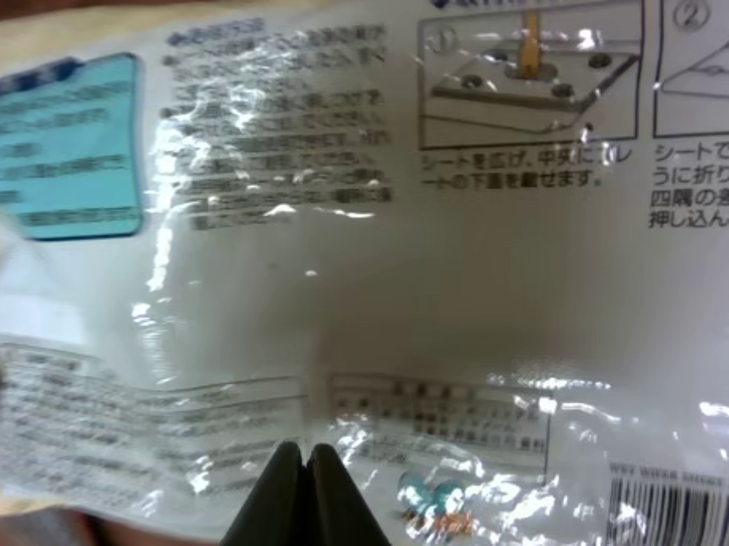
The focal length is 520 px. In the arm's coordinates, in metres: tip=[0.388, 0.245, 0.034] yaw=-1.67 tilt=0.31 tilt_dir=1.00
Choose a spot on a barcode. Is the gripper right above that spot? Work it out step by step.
Barcode: pixel (705, 529)
Spot straight below the gripper: (321, 431)
Offset right in the picture ≈ 0.071 m
Offset up in the picture ≈ -0.008 m
Picture right, in the arm's axes = (cos(yaw), sin(yaw)) = (cos(-1.67), sin(-1.67)) = (-0.099, -0.995)
Picture up, in the arm's axes = (-sin(yaw), cos(yaw)) = (0.995, -0.099)
Move = offset right * picture right + offset up * picture up = 0.071 * (-0.099, -0.995) + (-0.008) * (0.995, -0.099) = (-0.015, -0.070) m
Target = tip + move = (0.388, 0.245) + (-0.015, -0.070) = (0.373, 0.175) m
Distance to move = sqrt((-0.015)^2 + (-0.070)^2) = 0.072 m
Lined up (within 0.02 m)? 0.072 >= 0.02, so no
